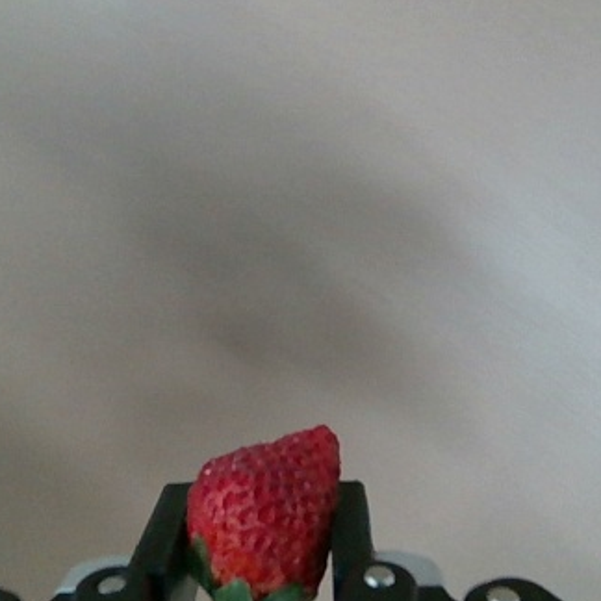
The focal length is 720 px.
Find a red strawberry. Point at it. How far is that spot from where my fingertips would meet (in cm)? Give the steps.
Where the fingertips would meet: pixel (263, 520), depth ≈ 16.4 cm
Red strawberry: pixel (262, 501), depth ≈ 13.1 cm
Ahead = object depth − fingertip depth = 13.1 − 16.4 = -3.3 cm
Right of the fingertips ≈ 0.2 cm
Down from the fingertips ≈ -1.5 cm
Straight-line distance = √(ahead² + right² + down²) = √((-3.3)² + 0.2² + (-1.5)²) = 3.6 cm
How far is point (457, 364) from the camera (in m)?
0.254
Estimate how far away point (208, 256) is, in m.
0.264
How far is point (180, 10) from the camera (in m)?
0.260
